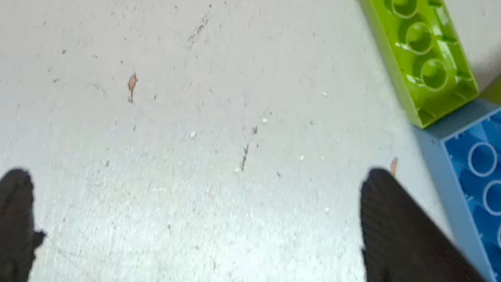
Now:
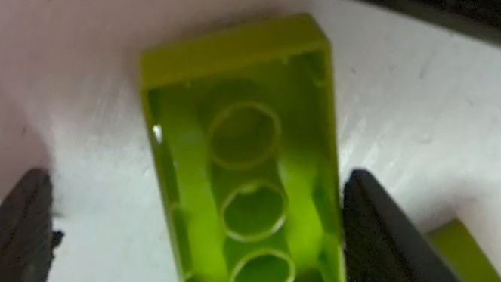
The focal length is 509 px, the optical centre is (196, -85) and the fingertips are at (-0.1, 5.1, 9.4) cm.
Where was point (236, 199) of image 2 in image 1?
[411, 34]
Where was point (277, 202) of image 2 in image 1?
[429, 33]
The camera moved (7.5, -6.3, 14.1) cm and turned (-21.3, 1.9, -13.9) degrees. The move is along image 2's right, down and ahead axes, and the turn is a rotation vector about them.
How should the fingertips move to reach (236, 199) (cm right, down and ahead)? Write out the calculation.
Match in image 1: (411, 34)
Lens distortion: small
Corrected for the turn = (411, 34) rotated by (21.3, -1.9, 13.9) degrees = (374, -112)
Shift in y = -112 - 199 = -311 px
Pixels from centre = -112 - (-85) = -27 px
Depth = (focal length · move down - pixels from centre · move ahead) / shift = (509 · (-6.3) - (-27) · 14.1) / (-311) = (-3206.7 - (-380.7)) / (-311) = -2826 / (-311) = 9.1 cm
Right of the camera ≈ 0.7 cm
Down from the camera ≈ 4.8 cm
From the fingertips = (right, down, depth) - fingertips = (0.7, 4.8, 9.1) - (-0.1, 5.1, 9.4) = (0.8, -0.3, -0.3) cm
Between the fingers? yes
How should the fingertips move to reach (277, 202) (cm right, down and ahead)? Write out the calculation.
Match in image 1: (429, 33)
Lens distortion: small
Corrected for the turn = (429, 33) rotated by (21.3, -1.9, 13.9) degrees = (390, -109)
Shift in y = -109 - 202 = -311 px
Pixels from centre = -109 - (-85) = -24 px
Depth = (focal length · move down - pixels from centre · move ahead) / shift = (509 · (-6.3) - (-24) · 14.1) / (-311) = (-3206.7 - (-338.4)) / (-311) = -2868.3 / (-311) = 9.2 cm
Right of the camera ≈ 1.5 cm
Down from the camera ≈ 4.9 cm
From the fingertips = (right, down, depth) - fingertips = (1.5, 4.9, 9.2) - (-0.1, 5.1, 9.4) = (1.6, -0.2, -0.2) cm
Between the fingers? yes
